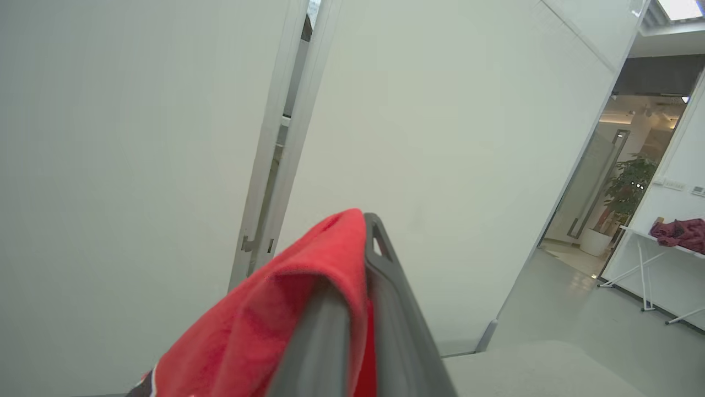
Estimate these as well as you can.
> Which has the larger depth value, the point at column 631, row 105 or the point at column 222, row 117? Answer in a sentence.
Comparing the point at column 222, row 117 and the point at column 631, row 105, the more distant object is the point at column 631, row 105.
> What's the camera's distance to the point at column 491, row 75? Answer in a sentence.
Relative to the camera, the point at column 491, row 75 sits at a depth of 0.635 m.
> Which of the point at column 367, row 30 and the point at column 638, row 232 is at the greater distance from the camera? Answer in a sentence.
Of the two, the point at column 367, row 30 and the point at column 638, row 232, the farther is the point at column 638, row 232.
> In this picture, how far from the camera is the point at column 374, row 66? Answer in a sentence.
The distance from the camera to the point at column 374, row 66 is 0.537 m.
> Straight-line distance, the point at column 374, row 66 to the point at column 95, row 194? Answer in a sentence.
The distance from the point at column 374, row 66 to the point at column 95, row 194 is 0.574 m.
> How far is it from the point at column 638, row 232 over to the point at column 631, row 105? Answer in a sentence.
In the real scene, the point at column 638, row 232 and the point at column 631, row 105 are separated by 1.922 m, point to point.
> How distant is the point at column 367, row 30 from the point at column 491, row 75? Answer in a sentence.
The Euclidean distance from the point at column 491, row 75 to the point at column 367, row 30 measures 0.332 m.
> From the camera, how far is the point at column 95, row 194? Answer in a sentence.
The distance from the camera to the point at column 95, row 194 comes out to 0.457 m.
